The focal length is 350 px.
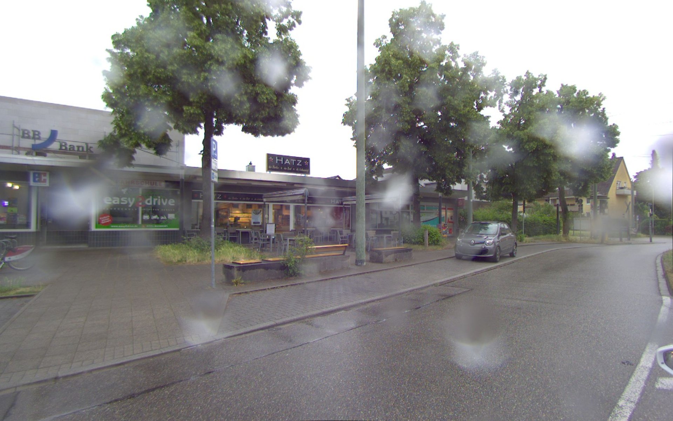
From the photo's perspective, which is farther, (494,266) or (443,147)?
(443,147)

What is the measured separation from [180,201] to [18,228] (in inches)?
260

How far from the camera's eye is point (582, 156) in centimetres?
2652

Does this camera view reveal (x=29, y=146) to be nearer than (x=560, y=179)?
Yes

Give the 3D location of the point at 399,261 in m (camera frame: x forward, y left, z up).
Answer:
(11.89, -2.08, -1.62)

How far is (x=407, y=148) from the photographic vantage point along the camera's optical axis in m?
19.4

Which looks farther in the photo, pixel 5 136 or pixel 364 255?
pixel 5 136

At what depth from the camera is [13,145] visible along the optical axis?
1410 centimetres

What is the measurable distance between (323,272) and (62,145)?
1377cm

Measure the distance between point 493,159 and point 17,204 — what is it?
2798cm

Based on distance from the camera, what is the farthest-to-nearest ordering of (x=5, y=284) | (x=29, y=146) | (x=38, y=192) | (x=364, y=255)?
(x=38, y=192) > (x=29, y=146) > (x=364, y=255) > (x=5, y=284)

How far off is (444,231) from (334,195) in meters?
11.4

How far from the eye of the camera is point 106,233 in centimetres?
1670

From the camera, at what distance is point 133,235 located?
56.9 ft

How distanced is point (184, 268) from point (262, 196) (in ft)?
26.0

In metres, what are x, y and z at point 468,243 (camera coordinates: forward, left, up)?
(13.66, -5.11, -1.16)

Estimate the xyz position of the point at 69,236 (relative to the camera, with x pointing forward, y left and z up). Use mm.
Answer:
(17218, 13426, -1127)

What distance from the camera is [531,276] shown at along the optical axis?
9628mm

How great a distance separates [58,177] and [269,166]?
980cm

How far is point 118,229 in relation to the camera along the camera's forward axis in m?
17.0

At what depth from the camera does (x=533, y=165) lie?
23.1 metres

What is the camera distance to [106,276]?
854 centimetres

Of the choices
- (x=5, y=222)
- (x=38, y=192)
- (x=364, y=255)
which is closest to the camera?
(x=364, y=255)
